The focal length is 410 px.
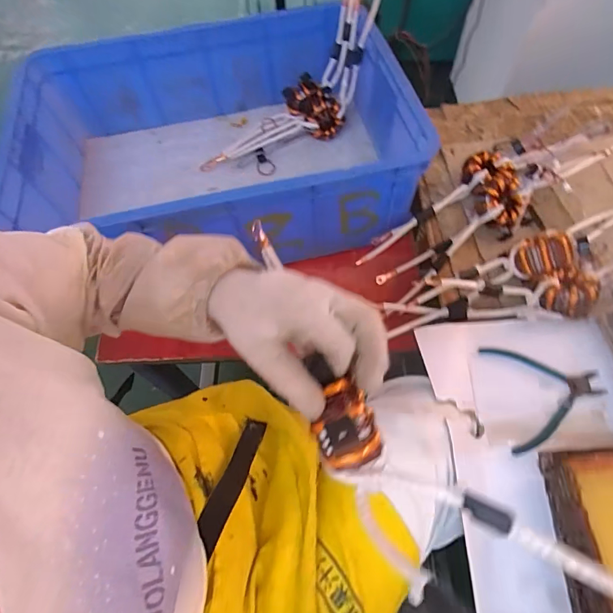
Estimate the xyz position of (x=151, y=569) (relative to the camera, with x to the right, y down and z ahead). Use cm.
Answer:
(-9.4, 15.8, 27.6)

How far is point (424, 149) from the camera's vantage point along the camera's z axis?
1.750 feet

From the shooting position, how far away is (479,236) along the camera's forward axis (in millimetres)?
650

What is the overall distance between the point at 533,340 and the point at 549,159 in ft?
1.134

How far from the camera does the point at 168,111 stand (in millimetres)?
829

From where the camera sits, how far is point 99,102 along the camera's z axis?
2.592ft

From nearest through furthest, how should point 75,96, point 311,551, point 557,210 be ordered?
point 311,551, point 557,210, point 75,96

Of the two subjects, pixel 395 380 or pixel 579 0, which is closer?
pixel 395 380

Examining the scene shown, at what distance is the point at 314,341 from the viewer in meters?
0.284

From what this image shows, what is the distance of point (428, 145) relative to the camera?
530mm

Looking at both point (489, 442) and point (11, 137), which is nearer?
point (489, 442)

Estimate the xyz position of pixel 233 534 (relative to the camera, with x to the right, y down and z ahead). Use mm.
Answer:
(-66, 204, 406)

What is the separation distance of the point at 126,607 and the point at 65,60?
0.839 meters

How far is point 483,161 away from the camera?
66.1 cm

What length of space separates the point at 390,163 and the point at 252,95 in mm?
448

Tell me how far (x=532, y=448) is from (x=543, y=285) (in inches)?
8.38

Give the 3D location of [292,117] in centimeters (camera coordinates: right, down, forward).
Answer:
(-2.6, -37.8, 77.8)

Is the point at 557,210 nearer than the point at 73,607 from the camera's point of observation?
No

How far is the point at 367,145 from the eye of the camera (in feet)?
2.776

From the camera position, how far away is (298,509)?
431 millimetres

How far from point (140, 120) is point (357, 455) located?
2.703 feet

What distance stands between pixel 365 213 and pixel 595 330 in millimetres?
355

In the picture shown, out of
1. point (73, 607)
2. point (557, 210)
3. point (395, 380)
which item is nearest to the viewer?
point (73, 607)
